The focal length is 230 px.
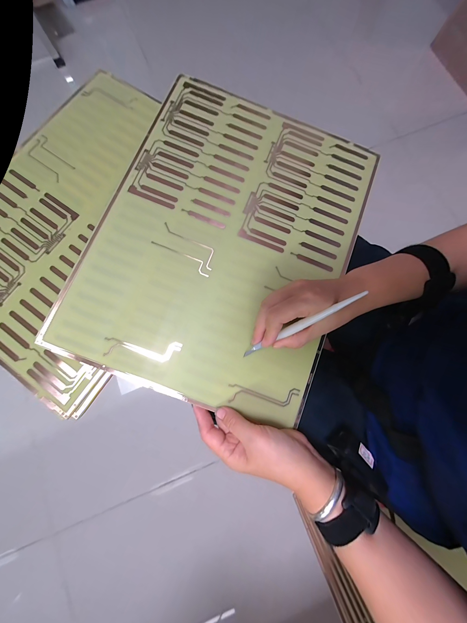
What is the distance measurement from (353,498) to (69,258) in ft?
1.436

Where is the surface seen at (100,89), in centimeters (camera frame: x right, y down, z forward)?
(-20.8, -34.9, 36.0)

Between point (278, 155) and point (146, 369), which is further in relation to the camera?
point (278, 155)

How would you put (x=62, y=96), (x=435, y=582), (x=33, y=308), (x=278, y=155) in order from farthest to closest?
(x=62, y=96) > (x=278, y=155) > (x=33, y=308) > (x=435, y=582)

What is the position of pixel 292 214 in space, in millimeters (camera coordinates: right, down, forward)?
(83, -137, 323)

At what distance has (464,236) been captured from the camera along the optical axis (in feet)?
0.821

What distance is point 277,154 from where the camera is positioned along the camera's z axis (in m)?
0.336

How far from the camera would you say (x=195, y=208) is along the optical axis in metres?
0.312

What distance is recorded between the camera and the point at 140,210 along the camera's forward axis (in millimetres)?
303

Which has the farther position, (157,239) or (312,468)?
(157,239)

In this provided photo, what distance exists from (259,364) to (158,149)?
0.324m

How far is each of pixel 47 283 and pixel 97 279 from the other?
0.086 meters

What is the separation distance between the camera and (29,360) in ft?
0.945

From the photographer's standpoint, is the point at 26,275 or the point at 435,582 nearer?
the point at 435,582

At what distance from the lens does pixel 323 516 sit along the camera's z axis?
0.227 m

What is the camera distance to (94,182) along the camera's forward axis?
337 millimetres

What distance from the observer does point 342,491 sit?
9.09 inches

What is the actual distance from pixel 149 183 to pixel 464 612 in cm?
53.1

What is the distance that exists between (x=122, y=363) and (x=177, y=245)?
0.163 m

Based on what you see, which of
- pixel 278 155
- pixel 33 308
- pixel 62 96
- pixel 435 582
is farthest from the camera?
pixel 62 96

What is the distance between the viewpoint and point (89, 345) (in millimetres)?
273

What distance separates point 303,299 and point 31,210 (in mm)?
394

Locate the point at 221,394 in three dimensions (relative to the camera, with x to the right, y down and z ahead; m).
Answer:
(-0.015, 0.101, 0.280)
